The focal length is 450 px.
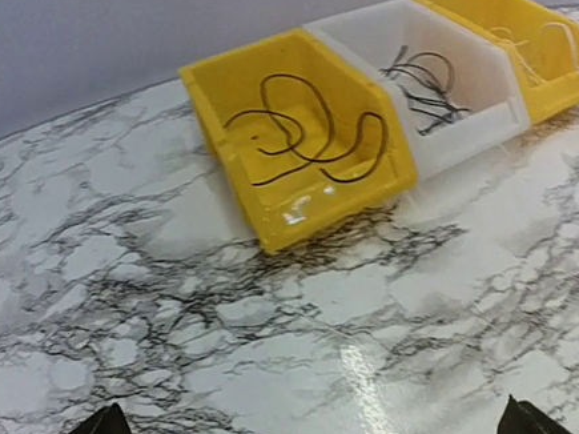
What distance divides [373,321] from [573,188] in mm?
203

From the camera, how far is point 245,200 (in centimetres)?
28.4

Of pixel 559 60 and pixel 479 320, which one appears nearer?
pixel 479 320

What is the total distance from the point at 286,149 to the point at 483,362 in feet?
0.78

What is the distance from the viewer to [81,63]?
493 millimetres

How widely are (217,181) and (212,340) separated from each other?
0.15 m

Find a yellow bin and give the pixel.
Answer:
(334, 208)

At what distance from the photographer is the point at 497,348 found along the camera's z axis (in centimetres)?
24.6

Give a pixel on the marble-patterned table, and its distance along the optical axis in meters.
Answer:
[276,328], 0.280 meters

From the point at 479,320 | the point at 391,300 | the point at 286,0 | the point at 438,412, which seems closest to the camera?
the point at 438,412

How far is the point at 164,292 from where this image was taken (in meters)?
0.31

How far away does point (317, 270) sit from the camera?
0.30 metres

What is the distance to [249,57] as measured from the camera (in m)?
0.38

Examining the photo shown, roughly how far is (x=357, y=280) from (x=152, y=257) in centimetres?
15.6

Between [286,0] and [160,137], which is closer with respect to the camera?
[160,137]

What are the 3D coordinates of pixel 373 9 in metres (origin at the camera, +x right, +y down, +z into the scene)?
(0.079, -0.199, 0.396)

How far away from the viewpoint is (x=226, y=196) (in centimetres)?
36.6

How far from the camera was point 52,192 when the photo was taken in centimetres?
40.7

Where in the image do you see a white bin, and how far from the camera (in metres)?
(469, 141), 0.319 metres

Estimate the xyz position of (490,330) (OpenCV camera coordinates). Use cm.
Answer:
(12.4, 7.2, 25.4)
